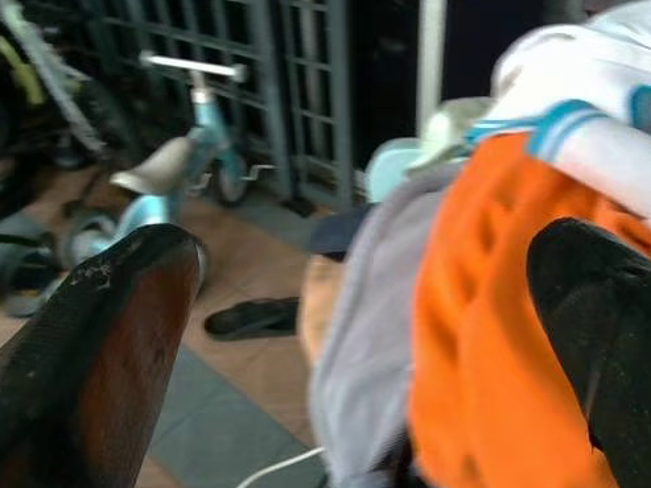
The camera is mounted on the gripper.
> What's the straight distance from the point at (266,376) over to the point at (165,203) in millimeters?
About 416 mm
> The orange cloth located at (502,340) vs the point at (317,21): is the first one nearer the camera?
Yes
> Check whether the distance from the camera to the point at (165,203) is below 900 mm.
No
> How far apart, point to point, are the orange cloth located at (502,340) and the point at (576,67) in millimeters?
About 180 mm
